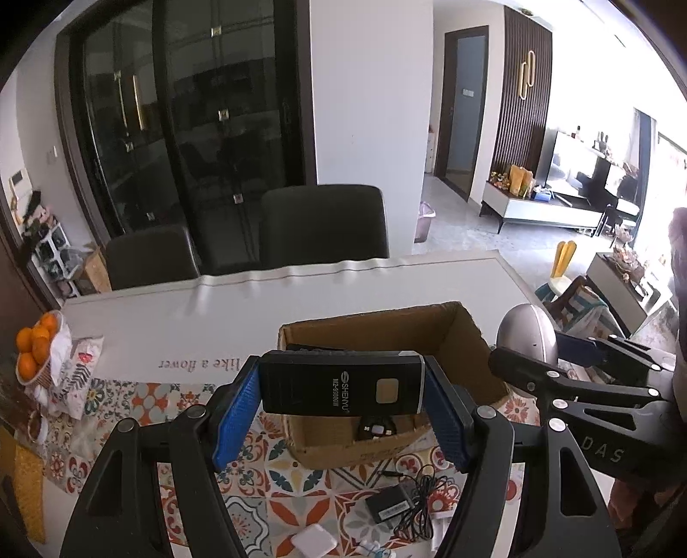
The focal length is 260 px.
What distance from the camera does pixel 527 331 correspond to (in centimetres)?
12.8

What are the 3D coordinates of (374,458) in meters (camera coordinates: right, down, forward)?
(0.041, 0.207, 0.280)

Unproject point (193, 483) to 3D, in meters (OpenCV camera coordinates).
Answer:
(-0.037, 0.048, 0.045)

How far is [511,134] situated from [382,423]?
9.021 ft

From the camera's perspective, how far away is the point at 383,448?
0.238 metres

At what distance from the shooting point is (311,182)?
1.284m

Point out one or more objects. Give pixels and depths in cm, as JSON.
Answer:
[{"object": "table", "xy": [180, 326], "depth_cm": 49.2}]

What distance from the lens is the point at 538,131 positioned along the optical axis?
174.3cm

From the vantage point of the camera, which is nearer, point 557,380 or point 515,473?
point 557,380

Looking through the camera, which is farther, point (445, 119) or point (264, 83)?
point (445, 119)

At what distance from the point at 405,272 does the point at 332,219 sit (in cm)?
27.7

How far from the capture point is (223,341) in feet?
1.537

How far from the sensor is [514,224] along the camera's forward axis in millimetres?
2317

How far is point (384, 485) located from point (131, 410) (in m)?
0.456

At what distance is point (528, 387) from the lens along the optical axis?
10.2 cm

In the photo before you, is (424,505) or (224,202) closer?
(424,505)

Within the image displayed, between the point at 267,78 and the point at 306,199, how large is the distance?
2.861 feet

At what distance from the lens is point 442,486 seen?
0.897 feet
